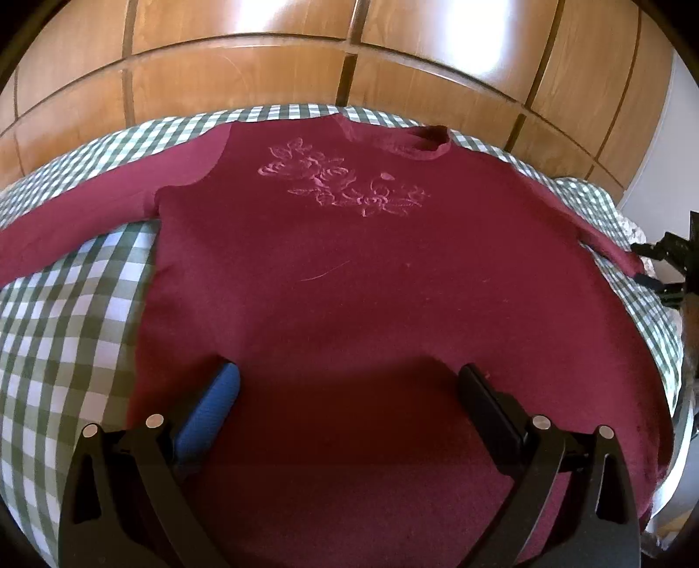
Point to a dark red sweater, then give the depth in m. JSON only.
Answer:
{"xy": [349, 271], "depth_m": 0.143}

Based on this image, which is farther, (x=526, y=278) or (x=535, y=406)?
(x=526, y=278)

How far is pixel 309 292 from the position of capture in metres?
0.13

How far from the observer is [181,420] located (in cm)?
6.4

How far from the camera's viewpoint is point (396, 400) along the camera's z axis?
104mm

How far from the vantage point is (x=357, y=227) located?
0.16 meters

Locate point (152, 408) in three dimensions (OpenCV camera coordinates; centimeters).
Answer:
(-8.0, 4.8, 8.0)

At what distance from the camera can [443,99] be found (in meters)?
0.39

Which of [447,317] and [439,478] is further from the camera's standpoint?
[447,317]

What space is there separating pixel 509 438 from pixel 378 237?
130 millimetres

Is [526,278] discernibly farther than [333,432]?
Yes

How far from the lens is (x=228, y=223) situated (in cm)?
14.7

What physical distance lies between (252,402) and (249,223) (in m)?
0.10

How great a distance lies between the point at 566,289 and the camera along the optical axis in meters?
0.17

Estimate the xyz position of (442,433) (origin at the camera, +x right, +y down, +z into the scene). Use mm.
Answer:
(38, 59, 96)

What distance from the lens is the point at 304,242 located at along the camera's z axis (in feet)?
0.49

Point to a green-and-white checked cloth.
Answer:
(65,327)

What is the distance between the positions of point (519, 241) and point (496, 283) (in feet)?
0.22

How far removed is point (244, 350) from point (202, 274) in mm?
48

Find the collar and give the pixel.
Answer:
(430, 142)
